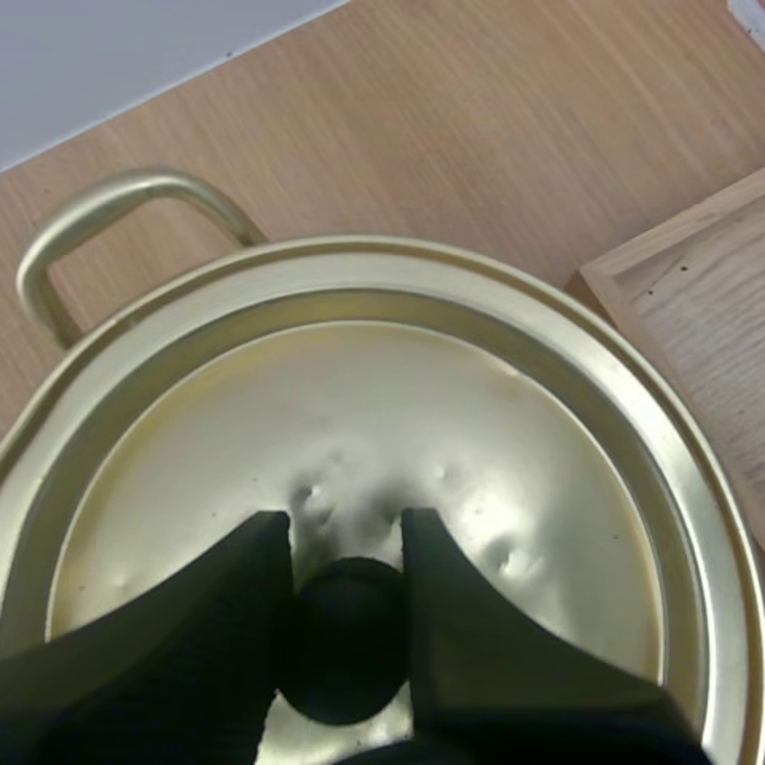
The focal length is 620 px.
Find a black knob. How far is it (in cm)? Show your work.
Position in the image: (346, 639)
Endpoints: (343, 558), (343, 725)
Apparent span = 725 − 558 = 167 px
Real span ≈ 2.9 cm
Depth = focal length × real span / apparent span = 620 × 2.9 / 167 = 10.8 cm
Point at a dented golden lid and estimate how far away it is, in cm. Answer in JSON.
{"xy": [402, 415], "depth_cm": 13.8}
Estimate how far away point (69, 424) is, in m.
0.14
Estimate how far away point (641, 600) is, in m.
0.13
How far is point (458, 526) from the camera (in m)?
0.13
